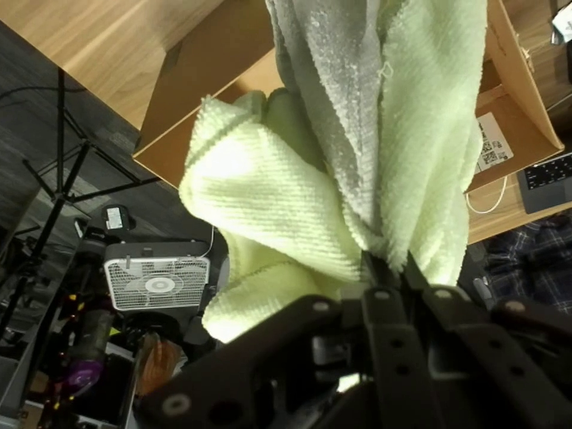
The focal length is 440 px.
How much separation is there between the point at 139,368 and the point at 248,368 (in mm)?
3110

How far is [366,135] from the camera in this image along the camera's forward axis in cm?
15.1

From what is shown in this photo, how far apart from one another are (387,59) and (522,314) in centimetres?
9.4

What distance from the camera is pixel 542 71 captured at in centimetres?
77.8

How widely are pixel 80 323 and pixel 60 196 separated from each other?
1247 millimetres

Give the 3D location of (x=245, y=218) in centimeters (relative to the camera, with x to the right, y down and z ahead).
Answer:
(-1.5, 0.1, 16.0)

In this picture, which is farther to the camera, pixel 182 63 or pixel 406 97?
pixel 182 63

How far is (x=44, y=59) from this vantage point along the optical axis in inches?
62.21

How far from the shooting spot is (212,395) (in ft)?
0.29

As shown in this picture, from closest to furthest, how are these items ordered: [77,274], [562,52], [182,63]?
[182,63], [562,52], [77,274]

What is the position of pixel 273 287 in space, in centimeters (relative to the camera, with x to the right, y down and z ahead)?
(-0.4, 2.6, 15.8)

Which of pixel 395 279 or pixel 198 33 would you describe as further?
pixel 198 33

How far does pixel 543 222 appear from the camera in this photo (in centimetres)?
117.5

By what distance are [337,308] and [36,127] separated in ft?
6.60

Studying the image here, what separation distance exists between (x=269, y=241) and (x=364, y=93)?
0.06m

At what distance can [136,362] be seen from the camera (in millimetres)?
2951

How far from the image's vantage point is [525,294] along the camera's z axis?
44.88 inches

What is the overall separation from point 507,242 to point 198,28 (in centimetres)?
97.6

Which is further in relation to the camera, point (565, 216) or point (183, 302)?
point (183, 302)

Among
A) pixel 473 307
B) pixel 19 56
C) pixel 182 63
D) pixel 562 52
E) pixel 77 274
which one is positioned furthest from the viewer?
pixel 77 274

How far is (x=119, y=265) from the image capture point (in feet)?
7.44

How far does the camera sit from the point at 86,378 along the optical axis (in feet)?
7.64

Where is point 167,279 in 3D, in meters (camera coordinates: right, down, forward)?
(-0.652, 0.358, 2.451)
